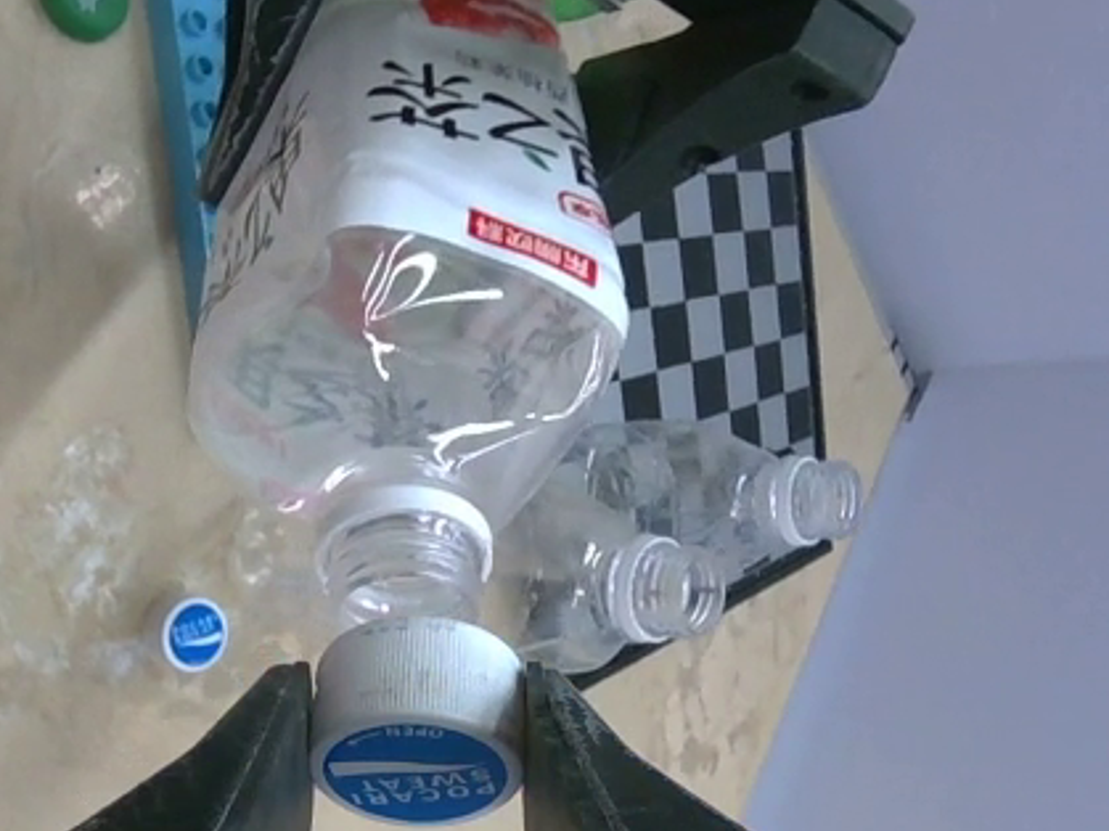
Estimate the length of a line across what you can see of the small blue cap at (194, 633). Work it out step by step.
True span ~ 2.8 cm
Opposite edges: (194, 599), (194, 670)
Span in pixels = 670 - 599 = 71 px
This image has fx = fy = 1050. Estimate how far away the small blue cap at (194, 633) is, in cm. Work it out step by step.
Depth = focal length * true span / span in pixels = 1050 * 2.8 / 71 = 41.4 cm
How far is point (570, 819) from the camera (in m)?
0.09
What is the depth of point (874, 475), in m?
0.84
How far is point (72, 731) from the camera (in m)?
0.39
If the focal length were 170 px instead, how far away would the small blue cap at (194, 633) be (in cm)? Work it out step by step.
Depth = focal length * true span / span in pixels = 170 * 2.8 / 71 = 6.7 cm
